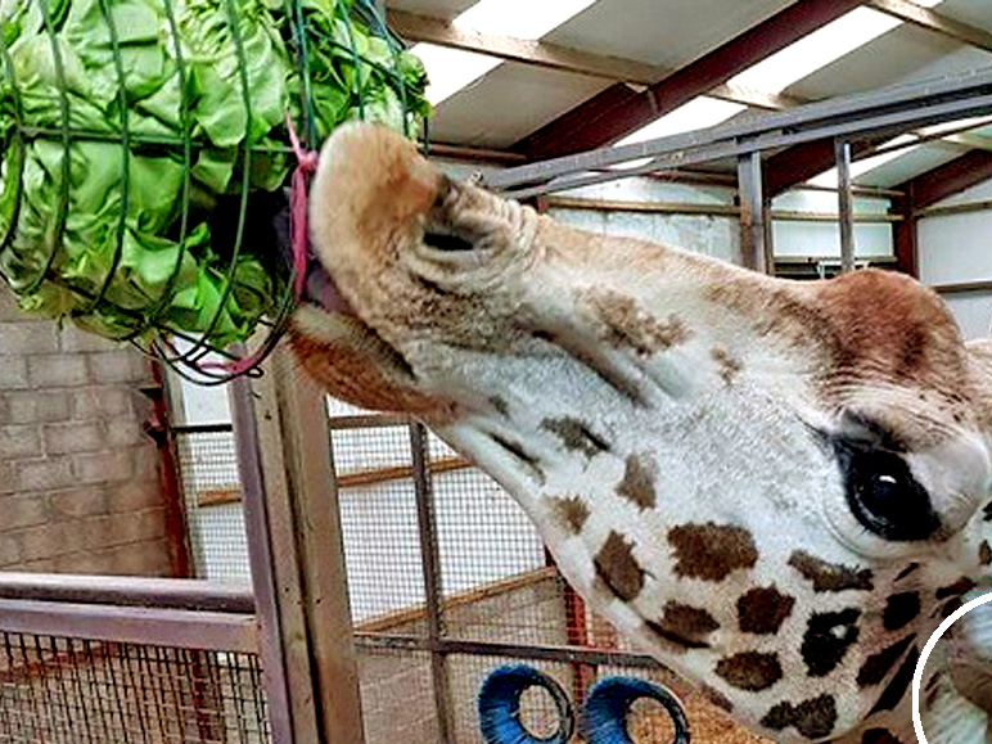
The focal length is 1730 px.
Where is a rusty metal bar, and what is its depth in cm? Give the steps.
Position in the image: (509, 650)
Edge pixels: (355, 637), (666, 668)
Size in the image = √((666 - 355)² + (668 - 637)²) = 313 px
Physical size ≈ 73.0 cm
Depth = focal length × physical size / size in the image = 1730 × 73.0 / 313 = 403.5 cm
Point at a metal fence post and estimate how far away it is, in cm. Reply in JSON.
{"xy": [433, 607], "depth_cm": 446.0}
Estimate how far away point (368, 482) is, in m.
6.155
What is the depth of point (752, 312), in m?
2.360
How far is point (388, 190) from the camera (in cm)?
221.5
